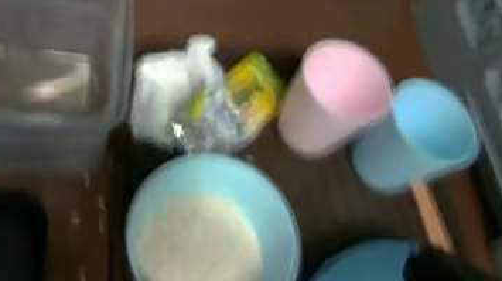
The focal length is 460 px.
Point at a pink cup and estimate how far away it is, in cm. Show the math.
Location: (345, 71)
Endpoints: (311, 157), (362, 48)
Apparent size = √((362 - 311)² + (157 - 48)²) = 120 px
True size ≈ 10.3 cm
Depth = focal length · true size / apparent size = 460 · 10.3 / 120 = 39.5 cm
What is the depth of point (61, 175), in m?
0.357
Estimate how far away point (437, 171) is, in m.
0.358
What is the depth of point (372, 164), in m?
0.391
